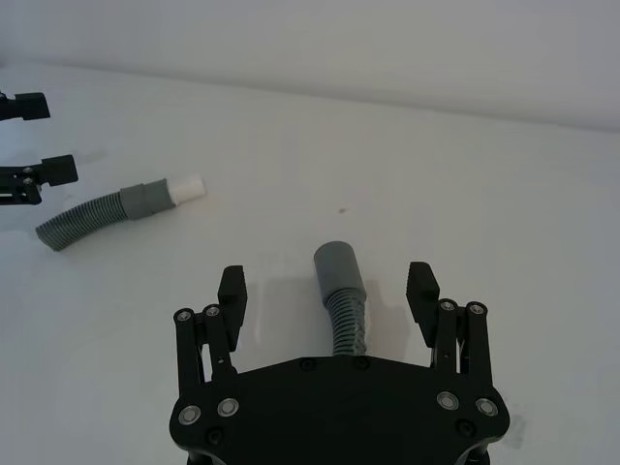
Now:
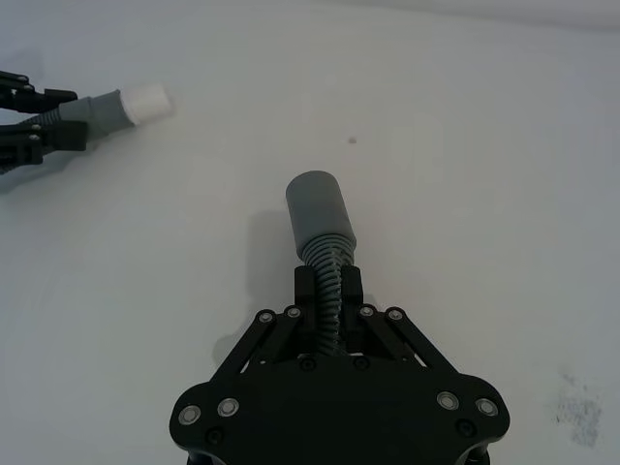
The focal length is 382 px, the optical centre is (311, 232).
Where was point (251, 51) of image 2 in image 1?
[267, 146]
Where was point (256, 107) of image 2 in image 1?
[270, 191]
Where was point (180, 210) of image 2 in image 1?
[209, 273]
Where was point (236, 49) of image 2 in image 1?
[256, 144]
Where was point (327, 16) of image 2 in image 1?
[328, 118]
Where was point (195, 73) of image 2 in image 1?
[223, 163]
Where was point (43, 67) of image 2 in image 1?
[103, 157]
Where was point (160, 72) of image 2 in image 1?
[195, 162]
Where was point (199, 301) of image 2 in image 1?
hidden
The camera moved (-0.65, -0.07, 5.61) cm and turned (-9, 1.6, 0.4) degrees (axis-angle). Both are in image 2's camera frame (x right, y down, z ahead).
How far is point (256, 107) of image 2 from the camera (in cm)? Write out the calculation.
In image 1: (270, 191)
Lens distortion: small
Corrected for the turn = (270, 191) rotated by (9, -1.6, -0.4) degrees = (257, 129)
Parallax in y = 129 − 107 = 22 px
Pixels from centre = 129 − 232 = -103 px
Depth = (focal length × move down − pixels from centre × move ahead) / parallax = (382 × (-0.07) − (-103) × 5.61) / 22 = (-26.74 − (-577.83)) / 22 = 551.09 / 22 = 25.0 cm
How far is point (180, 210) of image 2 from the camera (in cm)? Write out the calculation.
In image 1: (209, 273)
Lens distortion: small
Corrected for the turn = (209, 273) rotated by (9, -1.6, -0.4) degrees = (198, 214)
Parallax in x = 198 − 180 = 18 px
Pixels from centre = 198 − 311 = -113 px
Depth = (focal length × move right − pixels from centre × move ahead) / parallax = (382 × (-0.65) − (-113) × 5.61) / 18 = (-248.3 − (-633.93)) / 18 = 385.63 / 18 = 21.4 cm
